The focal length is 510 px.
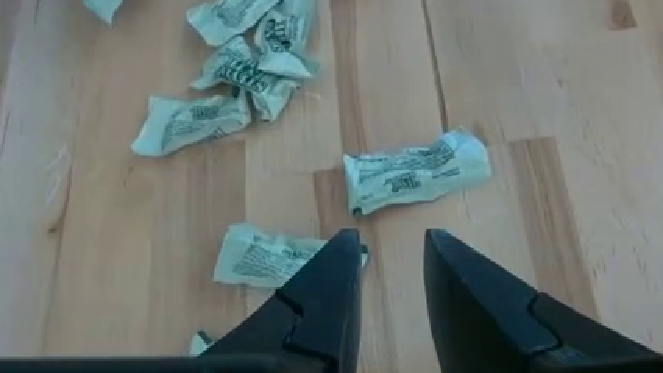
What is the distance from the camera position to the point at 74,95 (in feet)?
0.852

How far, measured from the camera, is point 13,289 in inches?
9.14

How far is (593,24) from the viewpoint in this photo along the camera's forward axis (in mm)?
211

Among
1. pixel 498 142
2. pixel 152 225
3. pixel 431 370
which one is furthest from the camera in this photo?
pixel 152 225

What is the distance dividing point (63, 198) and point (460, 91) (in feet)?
0.617

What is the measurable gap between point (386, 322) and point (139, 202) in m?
0.122

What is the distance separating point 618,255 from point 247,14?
19.2 cm

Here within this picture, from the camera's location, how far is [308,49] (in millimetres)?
238

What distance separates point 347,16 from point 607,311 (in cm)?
16.7

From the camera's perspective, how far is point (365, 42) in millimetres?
233

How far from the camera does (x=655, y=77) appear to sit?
0.650 feet

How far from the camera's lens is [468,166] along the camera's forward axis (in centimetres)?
19.7

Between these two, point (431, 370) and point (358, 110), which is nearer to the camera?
point (431, 370)

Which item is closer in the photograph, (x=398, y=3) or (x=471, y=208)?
(x=471, y=208)

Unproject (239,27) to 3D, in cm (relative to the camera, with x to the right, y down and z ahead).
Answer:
(-4.4, -7.6, 24.3)

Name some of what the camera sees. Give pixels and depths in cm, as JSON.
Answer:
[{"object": "lone sachet", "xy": [415, 172], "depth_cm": 20.1}]

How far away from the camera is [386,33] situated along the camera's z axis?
0.232 m

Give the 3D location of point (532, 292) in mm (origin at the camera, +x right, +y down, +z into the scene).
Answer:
(30, 16, 74)
